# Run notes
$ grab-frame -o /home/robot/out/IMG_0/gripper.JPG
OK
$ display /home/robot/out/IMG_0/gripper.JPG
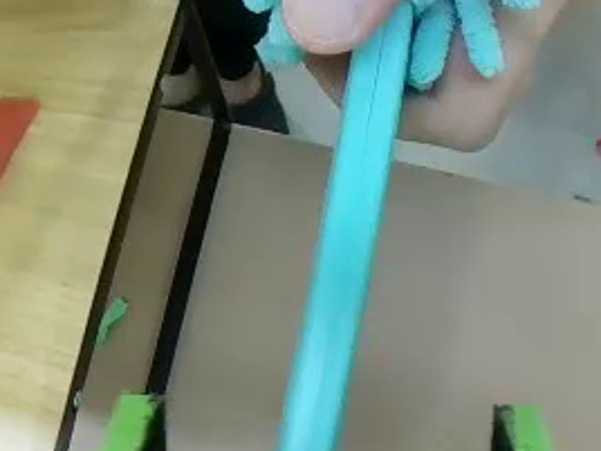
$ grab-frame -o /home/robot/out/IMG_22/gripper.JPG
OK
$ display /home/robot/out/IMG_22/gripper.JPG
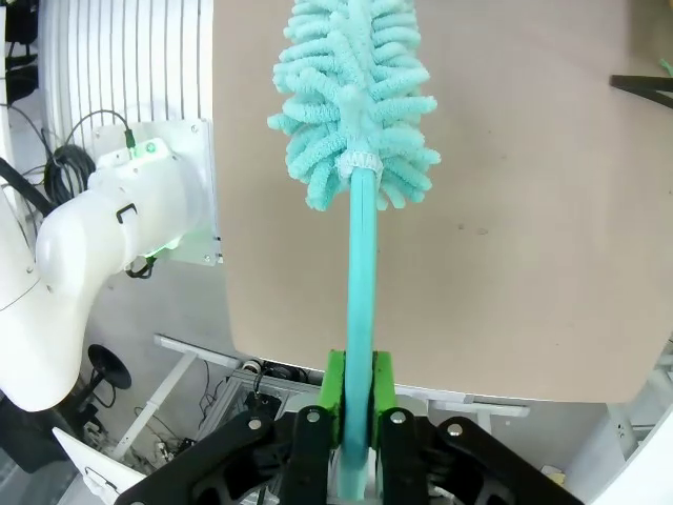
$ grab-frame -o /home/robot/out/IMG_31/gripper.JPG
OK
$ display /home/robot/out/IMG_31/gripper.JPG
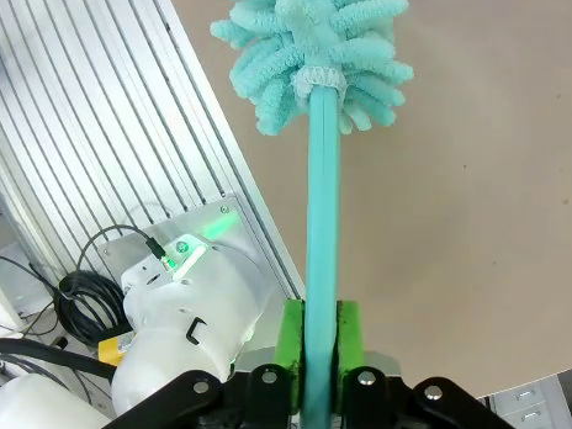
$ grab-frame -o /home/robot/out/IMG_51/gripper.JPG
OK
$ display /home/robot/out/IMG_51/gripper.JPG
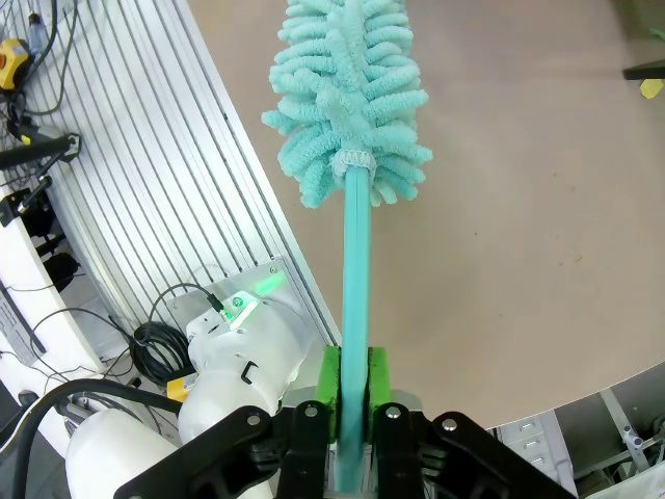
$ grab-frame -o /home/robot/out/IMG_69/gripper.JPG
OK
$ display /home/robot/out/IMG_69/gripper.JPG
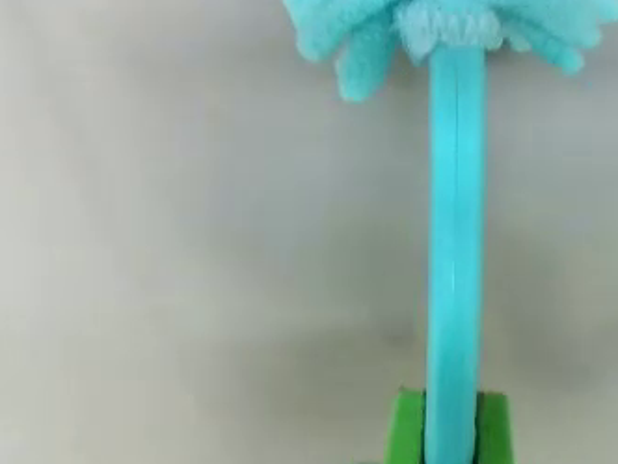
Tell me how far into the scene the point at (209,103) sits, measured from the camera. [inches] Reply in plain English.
Approximately 8.1 inches.
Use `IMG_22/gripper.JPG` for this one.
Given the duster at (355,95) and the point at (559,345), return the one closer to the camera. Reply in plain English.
The nearer one is the duster at (355,95).
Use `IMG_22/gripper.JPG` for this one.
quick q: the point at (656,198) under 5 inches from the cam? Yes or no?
No.
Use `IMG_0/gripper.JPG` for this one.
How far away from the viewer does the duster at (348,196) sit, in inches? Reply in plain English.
The camera is 5.8 inches from the duster at (348,196).
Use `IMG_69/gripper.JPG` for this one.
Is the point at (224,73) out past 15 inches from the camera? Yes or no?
No.
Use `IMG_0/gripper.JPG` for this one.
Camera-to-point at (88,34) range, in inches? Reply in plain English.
The point at (88,34) sits about 12.6 inches away.
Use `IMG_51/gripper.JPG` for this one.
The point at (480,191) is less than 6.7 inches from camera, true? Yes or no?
No.
